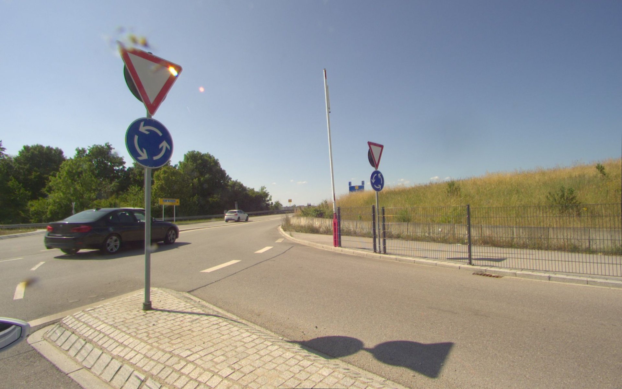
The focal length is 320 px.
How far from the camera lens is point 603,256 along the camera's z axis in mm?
8796

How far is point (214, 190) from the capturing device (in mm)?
66037

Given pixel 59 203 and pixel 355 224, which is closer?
pixel 355 224

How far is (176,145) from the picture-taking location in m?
4.26

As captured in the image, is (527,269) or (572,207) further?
(572,207)

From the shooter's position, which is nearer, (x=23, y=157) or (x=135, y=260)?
(x=135, y=260)

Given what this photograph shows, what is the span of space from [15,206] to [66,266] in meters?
45.7

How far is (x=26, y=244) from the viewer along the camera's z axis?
13.0m

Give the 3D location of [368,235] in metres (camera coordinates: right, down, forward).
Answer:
(2.70, 1.58, 15.04)

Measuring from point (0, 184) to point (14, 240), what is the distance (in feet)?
121

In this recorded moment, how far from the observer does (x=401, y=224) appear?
14.2 metres

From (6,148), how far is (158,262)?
69.4m

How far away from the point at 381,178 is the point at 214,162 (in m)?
63.0

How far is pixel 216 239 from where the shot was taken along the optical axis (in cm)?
1429

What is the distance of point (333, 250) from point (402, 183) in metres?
16.3

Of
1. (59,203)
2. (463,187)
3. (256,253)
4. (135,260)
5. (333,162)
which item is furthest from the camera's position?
(59,203)

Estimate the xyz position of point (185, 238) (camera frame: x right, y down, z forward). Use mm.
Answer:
(-6021, 1736, 15165)

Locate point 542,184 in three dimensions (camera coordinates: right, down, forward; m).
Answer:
(11.96, -0.81, 16.49)

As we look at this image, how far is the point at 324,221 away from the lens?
60.4ft

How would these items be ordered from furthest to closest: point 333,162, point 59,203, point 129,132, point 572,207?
point 59,203 > point 572,207 > point 333,162 > point 129,132

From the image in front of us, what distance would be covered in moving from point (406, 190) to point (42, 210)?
44.7 meters

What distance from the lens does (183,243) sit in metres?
12.8

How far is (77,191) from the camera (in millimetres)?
39747
